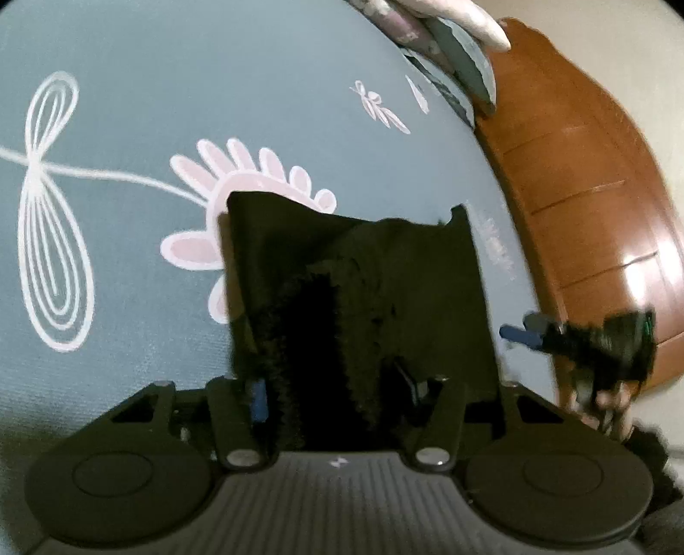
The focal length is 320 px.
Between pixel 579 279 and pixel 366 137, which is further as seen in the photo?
pixel 579 279

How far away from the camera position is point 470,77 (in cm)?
91.0

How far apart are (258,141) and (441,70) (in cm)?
102.4

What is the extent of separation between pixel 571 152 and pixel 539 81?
0.409 metres

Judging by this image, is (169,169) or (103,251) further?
(169,169)

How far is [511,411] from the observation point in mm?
74

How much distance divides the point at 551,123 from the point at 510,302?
2.785 ft

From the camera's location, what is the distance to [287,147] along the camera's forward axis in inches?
8.29

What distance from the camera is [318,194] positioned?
217 millimetres

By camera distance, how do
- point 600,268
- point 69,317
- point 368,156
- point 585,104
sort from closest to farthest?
point 69,317 < point 368,156 < point 600,268 < point 585,104

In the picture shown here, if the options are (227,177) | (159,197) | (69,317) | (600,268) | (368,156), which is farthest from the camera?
(600,268)

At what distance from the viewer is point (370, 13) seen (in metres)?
0.697

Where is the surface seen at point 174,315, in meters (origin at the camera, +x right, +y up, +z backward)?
(-0.067, -0.015, -0.116)

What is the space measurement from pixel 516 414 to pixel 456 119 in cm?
107.0

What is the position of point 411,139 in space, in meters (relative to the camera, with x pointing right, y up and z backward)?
(0.101, 0.200, -0.429)

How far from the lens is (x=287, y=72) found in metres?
0.251

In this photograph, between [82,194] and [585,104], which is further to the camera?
[585,104]

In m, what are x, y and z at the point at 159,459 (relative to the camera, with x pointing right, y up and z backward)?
(-0.040, -0.039, -0.054)

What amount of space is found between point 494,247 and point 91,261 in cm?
63.5

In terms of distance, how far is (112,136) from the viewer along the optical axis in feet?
0.371

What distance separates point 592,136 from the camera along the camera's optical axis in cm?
80.1

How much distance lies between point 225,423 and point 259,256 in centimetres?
8.3

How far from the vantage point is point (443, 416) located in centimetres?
7.8
